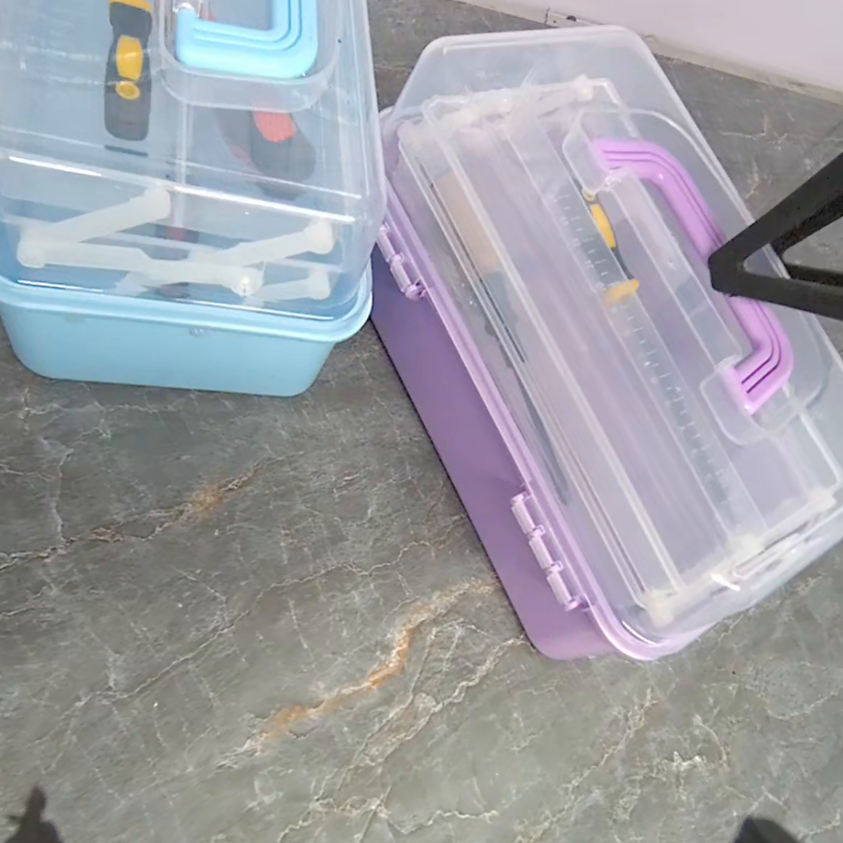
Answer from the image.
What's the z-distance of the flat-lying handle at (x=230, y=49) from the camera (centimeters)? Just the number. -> 23.9
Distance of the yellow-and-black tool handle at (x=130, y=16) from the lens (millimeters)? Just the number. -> 253
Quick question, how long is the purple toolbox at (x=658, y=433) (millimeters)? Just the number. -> 270
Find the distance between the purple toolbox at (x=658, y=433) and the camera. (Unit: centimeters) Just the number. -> 30.9
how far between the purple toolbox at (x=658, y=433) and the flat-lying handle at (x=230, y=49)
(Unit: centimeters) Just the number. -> 22.9
